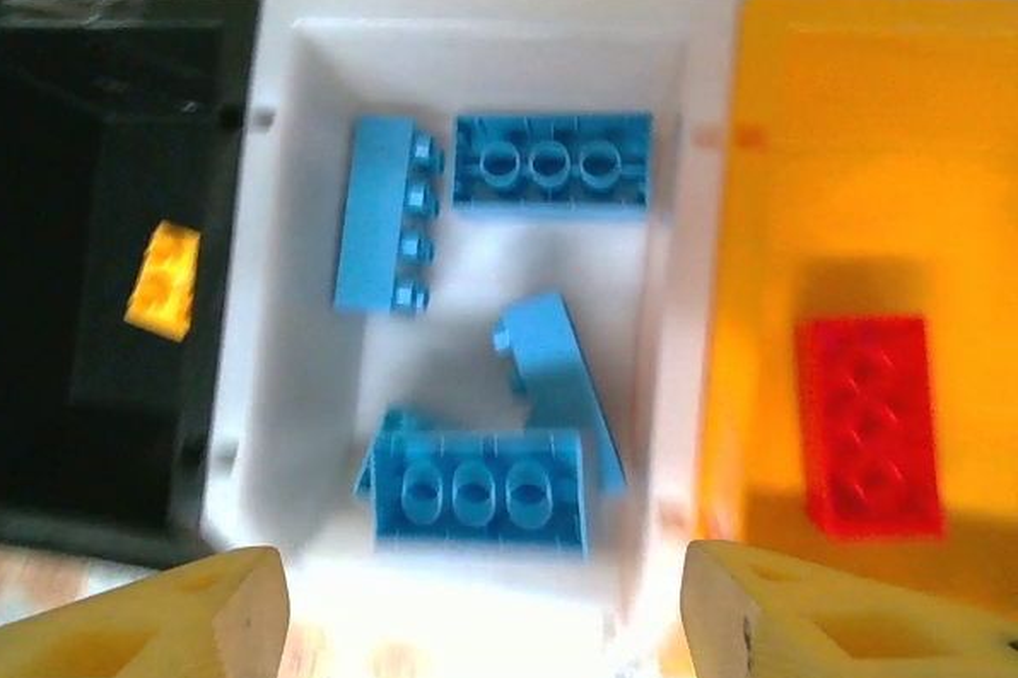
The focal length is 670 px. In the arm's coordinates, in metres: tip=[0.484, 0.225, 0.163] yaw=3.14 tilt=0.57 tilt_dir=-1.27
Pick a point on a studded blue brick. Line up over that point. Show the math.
Studded blue brick: pixel (462, 487)
Where the gripper would land: (543, 484)
Offset right in the image ≈ -0.024 m
Offset up in the image ≈ -0.002 m
Image right, in the arm's axes = (cos(yaw), sin(yaw)) = (cos(3.14), sin(3.14)) = (-1.000, 0.002)
Image up, in the arm's axes = (-sin(yaw), cos(yaw)) = (-0.002, -1.000)
Move = offset right · image right + offset up · image up = -0.024 · (-1.000, 0.002) + (-0.002) · (-0.002, -1.000) = (0.024, 0.002) m
Target = tip + move = (0.484, 0.225) + (0.024, 0.002) = (0.508, 0.227) m
Distance to move = √(0.024² + 0.002²) = 0.024 m
Lined up before the move (within 0.02 m)? 0.024 ≥ 0.02, so no
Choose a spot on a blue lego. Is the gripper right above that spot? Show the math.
Blue lego: pixel (386, 251)
Where the gripper would land: (543, 484)
Offset right in the image ≈ -0.049 m
Offset up in the image ≈ 0.070 m
Image right, in the arm's axes = (cos(yaw), sin(yaw)) = (cos(3.14), sin(3.14)) = (-1.000, 0.002)
Image up, in the arm's axes = (-sin(yaw), cos(yaw)) = (-0.002, -1.000)
Move = offset right · image right + offset up · image up = -0.049 · (-1.000, 0.002) + 0.070 · (-0.002, -1.000) = (0.049, -0.070) m
Target = tip + move = (0.484, 0.225) + (0.049, -0.070) = (0.533, 0.155) m
Distance to move = √(0.049² + (-0.070)²) = 0.085 m
Lined up (within 0.02 m)? 0.085 ≥ 0.02, so no
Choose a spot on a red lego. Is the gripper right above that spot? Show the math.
Red lego: pixel (865, 376)
Where the gripper would land: (543, 484)
Offset right in the image ≈ 0.093 m
Offset up in the image ≈ 0.027 m
Image right, in the arm's axes = (cos(yaw), sin(yaw)) = (cos(3.14), sin(3.14)) = (-1.000, 0.002)
Image up, in the arm's axes = (-sin(yaw), cos(yaw)) = (-0.002, -1.000)
Move = offset right · image right + offset up · image up = 0.093 · (-1.000, 0.002) + 0.027 · (-0.002, -1.000) = (-0.093, -0.027) m
Target = tip + move = (0.484, 0.225) + (-0.093, -0.027) = (0.391, 0.198) m
Distance to move = √((-0.093)² + (-0.027)²) = 0.097 m
Lined up (within 0.02 m)? 0.097 ≥ 0.02, so no
